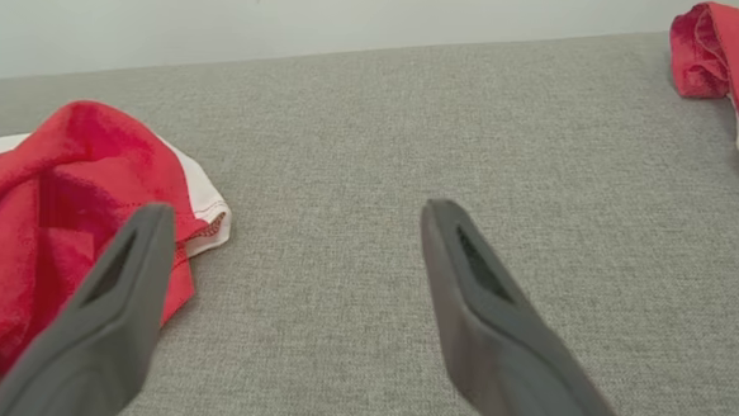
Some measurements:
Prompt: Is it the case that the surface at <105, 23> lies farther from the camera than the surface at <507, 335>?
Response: Yes

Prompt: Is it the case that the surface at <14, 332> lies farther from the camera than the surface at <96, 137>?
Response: No

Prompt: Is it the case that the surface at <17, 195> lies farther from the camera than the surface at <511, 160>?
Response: No

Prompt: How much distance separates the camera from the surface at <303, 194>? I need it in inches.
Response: 11.1 inches from the camera.

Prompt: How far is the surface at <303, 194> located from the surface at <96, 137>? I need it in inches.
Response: Roughly 3.7 inches in a straight line.

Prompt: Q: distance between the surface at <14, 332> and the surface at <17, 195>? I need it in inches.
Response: Best guess: 2.0 inches.

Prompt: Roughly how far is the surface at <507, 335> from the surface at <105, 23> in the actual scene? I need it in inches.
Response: Straight line: 25.1 inches.

